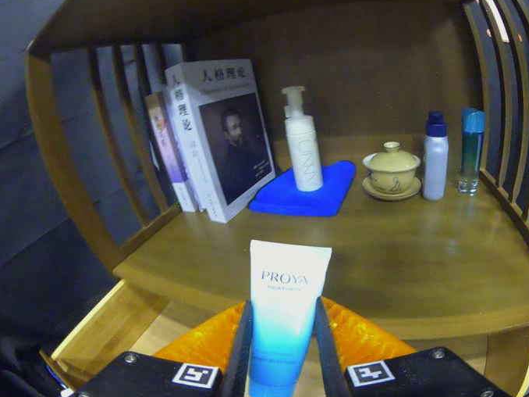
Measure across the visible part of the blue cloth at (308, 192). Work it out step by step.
Real span ≈ 15.3 cm
Edge pixels: (252, 201), (350, 186)
Apparent span = √((350 - 252)² + (201 - 186)²) = 99 px
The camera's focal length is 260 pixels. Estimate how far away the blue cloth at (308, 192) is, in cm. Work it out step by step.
Depth = focal length × real span / apparent span = 260 × 15.3 / 99 = 40.2 cm
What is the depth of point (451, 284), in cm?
18.8
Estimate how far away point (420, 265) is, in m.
0.224
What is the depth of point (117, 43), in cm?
26.7
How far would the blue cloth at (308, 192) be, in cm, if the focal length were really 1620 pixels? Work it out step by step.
Depth = focal length × real span / apparent span = 1620 × 15.3 / 99 = 250.4 cm
